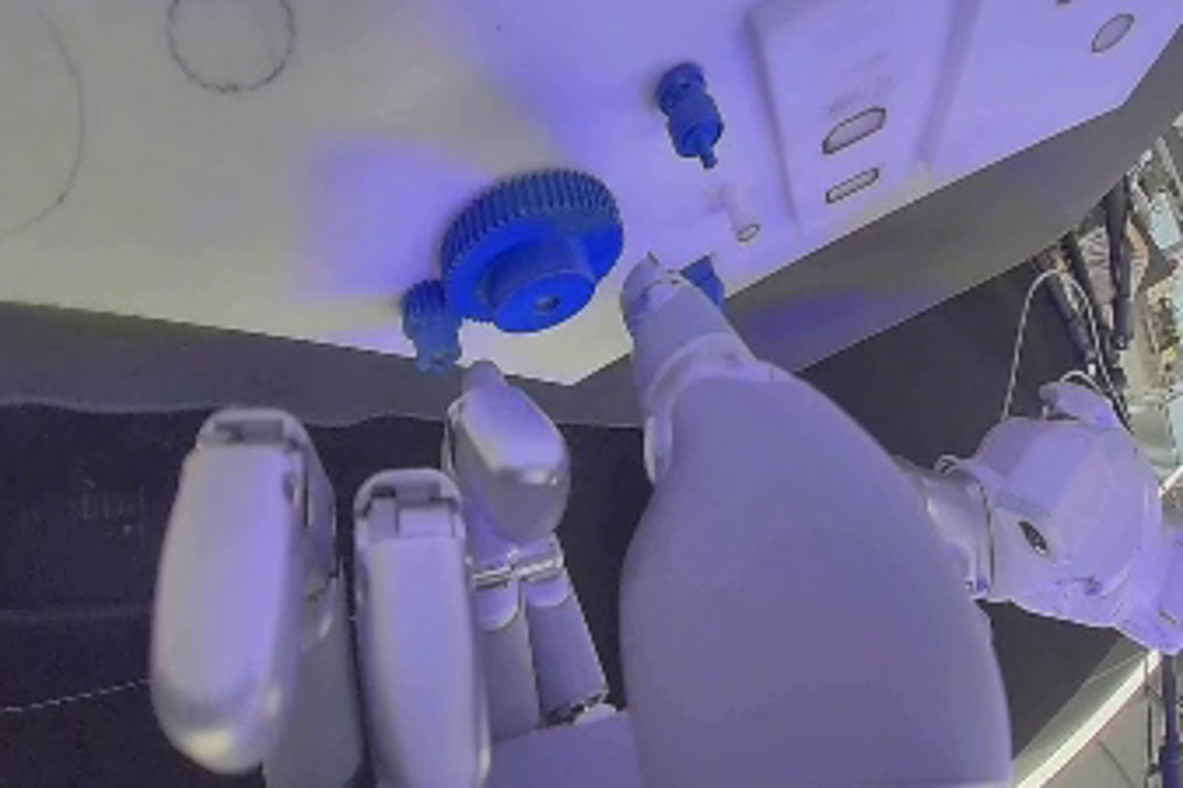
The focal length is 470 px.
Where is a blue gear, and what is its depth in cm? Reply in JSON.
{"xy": [530, 250], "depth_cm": 13.5}
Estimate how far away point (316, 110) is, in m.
0.08
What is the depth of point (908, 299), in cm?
45.0
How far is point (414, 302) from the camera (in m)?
0.15
